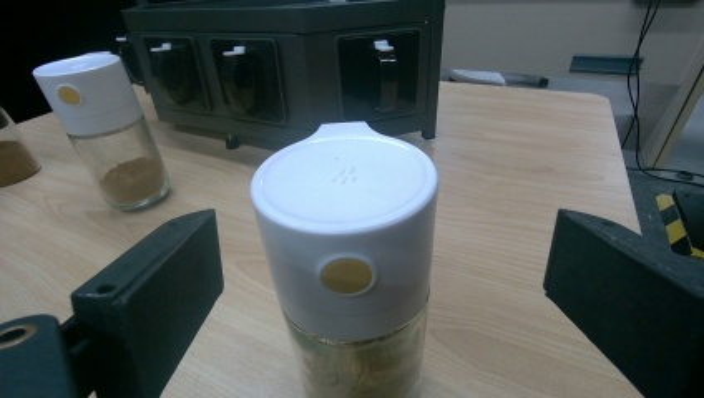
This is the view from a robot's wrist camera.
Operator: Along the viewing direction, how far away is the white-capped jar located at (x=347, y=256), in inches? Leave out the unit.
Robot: 3.8
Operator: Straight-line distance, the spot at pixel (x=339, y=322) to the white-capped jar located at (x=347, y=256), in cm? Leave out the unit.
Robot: 2.9
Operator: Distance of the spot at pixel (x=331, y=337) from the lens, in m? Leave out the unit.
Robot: 0.119
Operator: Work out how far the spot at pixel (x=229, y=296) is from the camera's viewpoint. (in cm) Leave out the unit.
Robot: 24.8
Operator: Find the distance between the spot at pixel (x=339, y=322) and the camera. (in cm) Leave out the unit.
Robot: 11.3
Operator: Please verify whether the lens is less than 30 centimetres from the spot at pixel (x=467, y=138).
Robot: no
